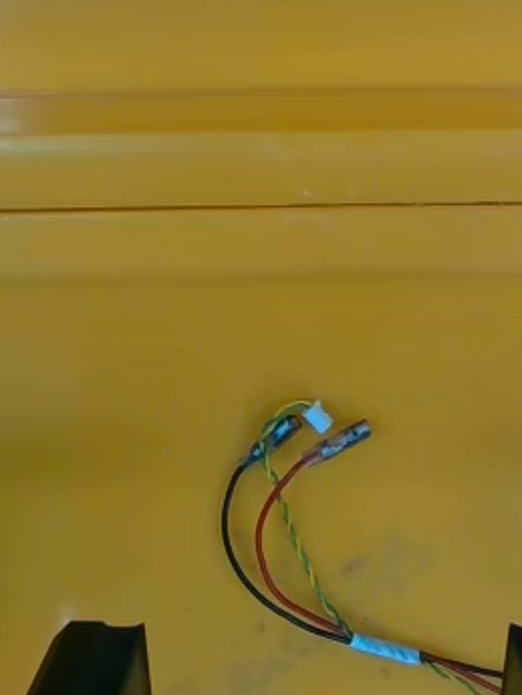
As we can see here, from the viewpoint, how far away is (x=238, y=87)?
0.211 m

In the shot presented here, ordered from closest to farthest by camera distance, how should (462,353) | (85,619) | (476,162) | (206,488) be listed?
(476,162), (462,353), (206,488), (85,619)

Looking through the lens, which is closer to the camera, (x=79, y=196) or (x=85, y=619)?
(x=79, y=196)

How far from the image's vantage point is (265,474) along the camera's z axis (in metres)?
0.252

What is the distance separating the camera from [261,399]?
24.4cm

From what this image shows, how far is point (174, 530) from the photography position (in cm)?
26.2

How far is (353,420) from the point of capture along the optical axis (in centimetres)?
24.4

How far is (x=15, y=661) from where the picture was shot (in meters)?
0.284

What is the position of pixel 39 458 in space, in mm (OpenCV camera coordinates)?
(-68, 33, 256)

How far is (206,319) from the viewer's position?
0.236 m

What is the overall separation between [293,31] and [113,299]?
92 mm

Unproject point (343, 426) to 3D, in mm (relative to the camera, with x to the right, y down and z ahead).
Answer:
(25, 23, 245)

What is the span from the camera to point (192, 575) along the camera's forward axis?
0.877 feet

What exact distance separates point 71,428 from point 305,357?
0.075 m

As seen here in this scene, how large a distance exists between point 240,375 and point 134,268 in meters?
0.083

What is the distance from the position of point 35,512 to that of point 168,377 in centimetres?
6.4

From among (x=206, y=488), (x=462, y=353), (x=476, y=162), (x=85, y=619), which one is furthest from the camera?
(x=85, y=619)

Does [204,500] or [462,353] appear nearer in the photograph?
[462,353]

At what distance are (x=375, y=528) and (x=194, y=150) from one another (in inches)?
5.82

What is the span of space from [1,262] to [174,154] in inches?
1.68

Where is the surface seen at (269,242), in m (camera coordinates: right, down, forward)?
(0.002, -0.021, 0.161)

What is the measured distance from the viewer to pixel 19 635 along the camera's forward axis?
11.04 inches

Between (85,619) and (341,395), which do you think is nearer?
(341,395)
